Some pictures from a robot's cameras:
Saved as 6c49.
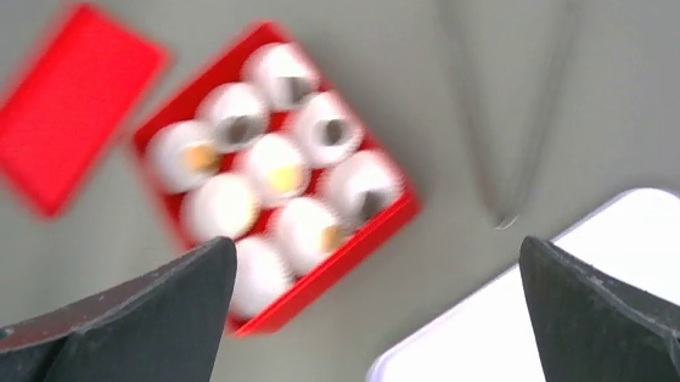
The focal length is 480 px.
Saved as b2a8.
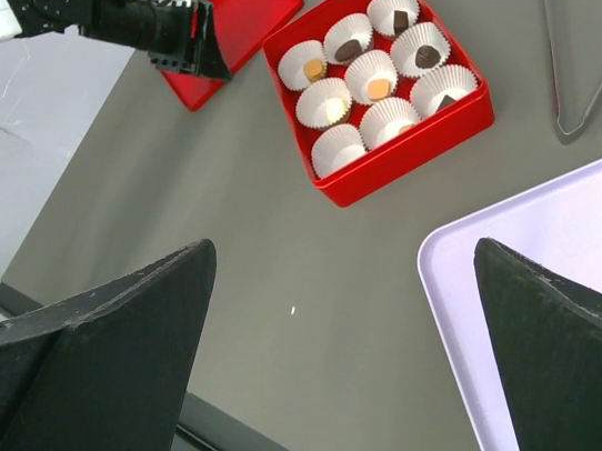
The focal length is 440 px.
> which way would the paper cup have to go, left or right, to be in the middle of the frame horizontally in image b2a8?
left
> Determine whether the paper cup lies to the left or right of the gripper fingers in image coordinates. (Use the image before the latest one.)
left
